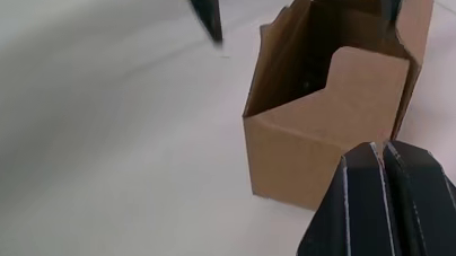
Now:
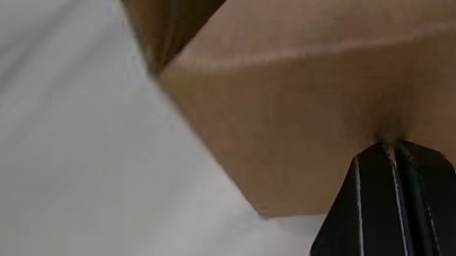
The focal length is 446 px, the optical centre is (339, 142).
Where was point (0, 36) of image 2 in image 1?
[118, 104]
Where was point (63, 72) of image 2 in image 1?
[162, 136]
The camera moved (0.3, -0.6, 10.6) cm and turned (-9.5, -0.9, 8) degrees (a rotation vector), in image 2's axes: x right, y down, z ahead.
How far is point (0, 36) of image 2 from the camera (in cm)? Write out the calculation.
Same point in image 1: (118, 104)
Lens distortion: too large to triangulate
Depth ≈ 21.9 cm
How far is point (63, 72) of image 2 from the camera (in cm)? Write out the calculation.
Same point in image 1: (162, 136)
Lens distortion: small
With the camera's turn undone = (162, 136) rotated by (9.5, 0.9, -8) degrees = (164, 86)
Shift in x = 164 - 63 = 101 px
Pixels from centre = 164 - 339 = -175 px
Depth = (focal length × move right - pixels from centre × move ahead) / shift = (446 × 0.3 - (-175) × 10.6) / 101 = (133.8 - (-1855)) / 101 = 1988.8 / 101 = 19.7 cm
